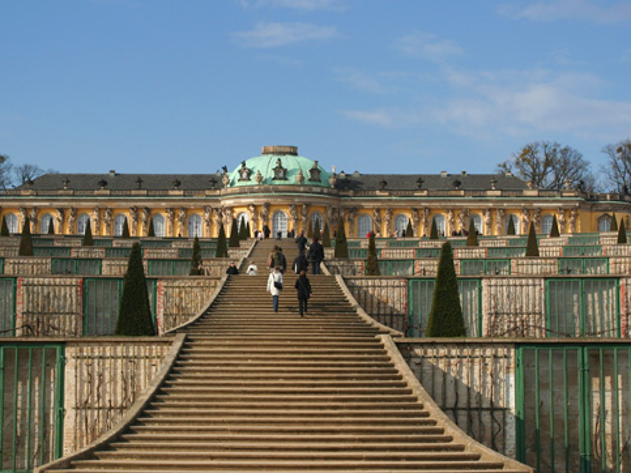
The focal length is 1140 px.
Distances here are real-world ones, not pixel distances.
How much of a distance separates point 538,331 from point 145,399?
1126cm

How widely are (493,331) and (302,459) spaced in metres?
10.8

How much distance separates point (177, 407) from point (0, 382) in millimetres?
3023

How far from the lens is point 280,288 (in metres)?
24.0

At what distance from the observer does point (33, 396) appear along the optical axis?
17978 mm

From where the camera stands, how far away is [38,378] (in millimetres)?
18057

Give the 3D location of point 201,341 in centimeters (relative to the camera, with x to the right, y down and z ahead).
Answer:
(-199, 185, 2000)

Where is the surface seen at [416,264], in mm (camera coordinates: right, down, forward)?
(2925, 819, 33429)

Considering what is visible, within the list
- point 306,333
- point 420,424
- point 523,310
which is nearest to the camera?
point 420,424

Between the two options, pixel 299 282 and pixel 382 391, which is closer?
pixel 382 391

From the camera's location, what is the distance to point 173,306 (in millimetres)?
25685

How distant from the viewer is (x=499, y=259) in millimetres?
33839

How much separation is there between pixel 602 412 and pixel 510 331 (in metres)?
7.43

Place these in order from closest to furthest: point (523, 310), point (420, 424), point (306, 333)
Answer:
point (420, 424)
point (306, 333)
point (523, 310)

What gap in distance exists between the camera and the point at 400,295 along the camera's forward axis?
86.4 feet

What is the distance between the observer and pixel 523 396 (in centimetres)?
1835

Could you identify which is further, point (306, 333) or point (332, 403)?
point (306, 333)

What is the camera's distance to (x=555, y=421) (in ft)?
59.9

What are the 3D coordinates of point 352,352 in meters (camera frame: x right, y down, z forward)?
(0.63, 2.00, 19.82)

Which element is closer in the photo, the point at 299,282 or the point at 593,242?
the point at 299,282

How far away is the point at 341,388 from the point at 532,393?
3.06 metres

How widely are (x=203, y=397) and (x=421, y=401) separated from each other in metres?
3.34

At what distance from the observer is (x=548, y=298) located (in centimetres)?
2548
